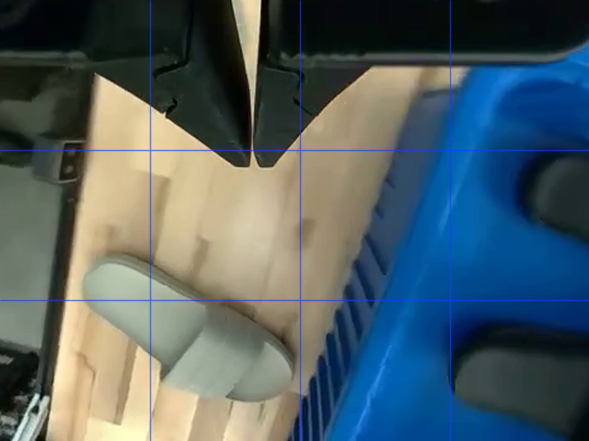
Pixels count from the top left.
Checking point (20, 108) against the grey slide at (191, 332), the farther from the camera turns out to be point (20, 108).
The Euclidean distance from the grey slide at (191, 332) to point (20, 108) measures 1149 millimeters.
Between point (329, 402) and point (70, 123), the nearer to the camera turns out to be point (329, 402).
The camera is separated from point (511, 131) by 418 millimeters.
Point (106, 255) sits 461 millimeters from the camera.
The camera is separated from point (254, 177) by 437 millimeters.
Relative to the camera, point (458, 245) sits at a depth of 452 millimeters.
